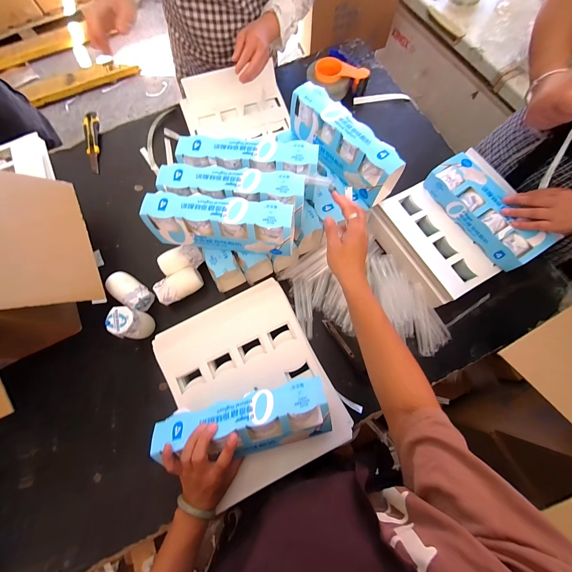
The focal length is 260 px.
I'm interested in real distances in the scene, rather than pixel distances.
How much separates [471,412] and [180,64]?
126.9cm

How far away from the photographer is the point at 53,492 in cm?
50.6

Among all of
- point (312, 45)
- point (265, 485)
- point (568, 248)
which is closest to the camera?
point (265, 485)

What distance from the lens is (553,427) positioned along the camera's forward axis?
430mm

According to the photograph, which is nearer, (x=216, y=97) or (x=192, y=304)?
(x=192, y=304)

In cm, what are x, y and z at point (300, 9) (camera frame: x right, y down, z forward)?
(3.7, -71.8, 67.3)

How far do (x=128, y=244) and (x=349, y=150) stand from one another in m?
0.564

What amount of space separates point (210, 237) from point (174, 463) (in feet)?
1.209

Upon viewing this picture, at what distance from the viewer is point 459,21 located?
2.742ft

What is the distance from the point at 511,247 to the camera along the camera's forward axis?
20.91 inches

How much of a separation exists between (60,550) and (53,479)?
0.119 m

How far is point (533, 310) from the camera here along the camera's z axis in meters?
0.605

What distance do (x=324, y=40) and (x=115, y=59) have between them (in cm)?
183.5

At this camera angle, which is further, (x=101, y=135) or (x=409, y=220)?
(x=101, y=135)

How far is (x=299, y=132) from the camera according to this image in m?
0.582

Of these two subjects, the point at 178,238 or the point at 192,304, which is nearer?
the point at 178,238

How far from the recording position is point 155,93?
70.79 inches

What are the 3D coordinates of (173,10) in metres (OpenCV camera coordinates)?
(-0.289, -0.708, 0.667)

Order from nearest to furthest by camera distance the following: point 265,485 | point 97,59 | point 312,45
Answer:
point 265,485 < point 312,45 < point 97,59

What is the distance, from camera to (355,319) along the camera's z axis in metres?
0.412

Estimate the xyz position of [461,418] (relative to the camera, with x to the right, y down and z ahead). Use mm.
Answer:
(396, 299, 584)

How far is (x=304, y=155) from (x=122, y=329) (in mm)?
477

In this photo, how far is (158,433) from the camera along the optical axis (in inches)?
15.66
